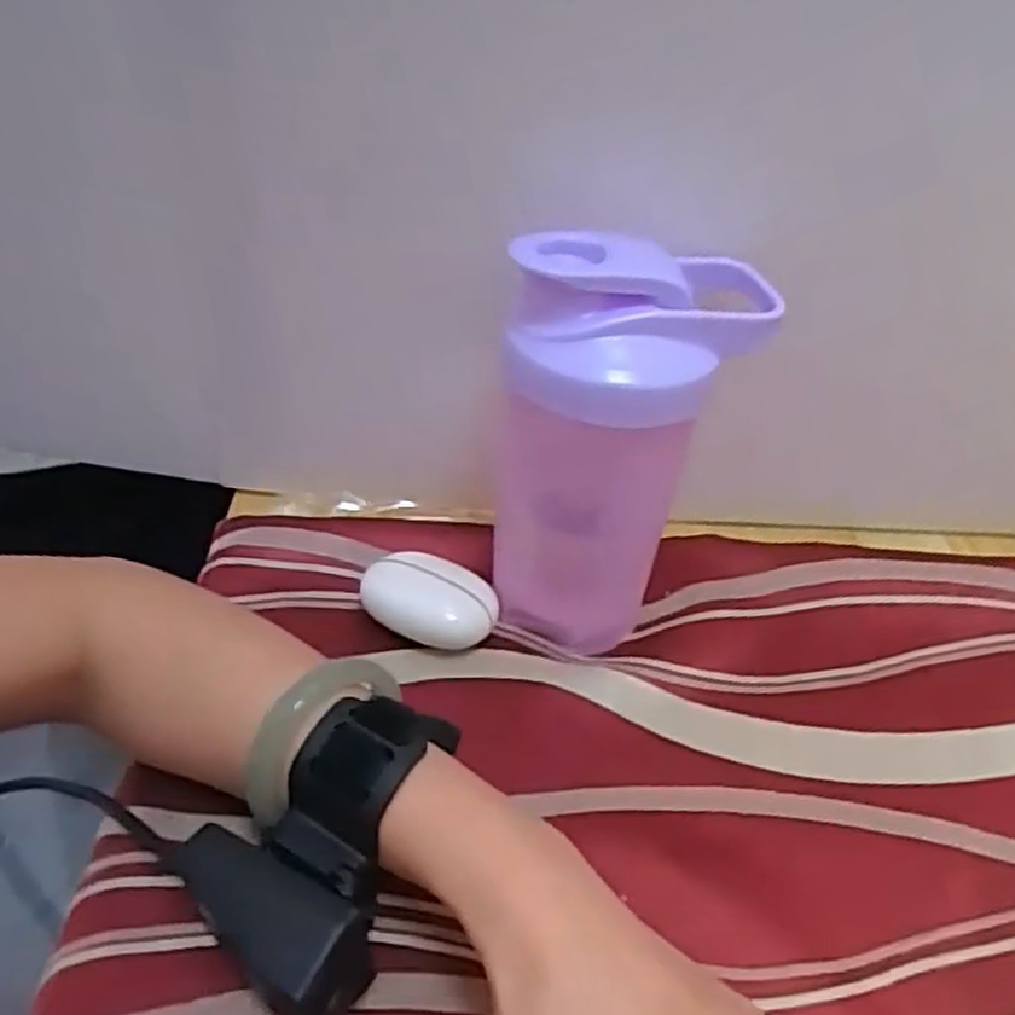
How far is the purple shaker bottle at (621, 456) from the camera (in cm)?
38.1
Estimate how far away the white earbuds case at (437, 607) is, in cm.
40.4
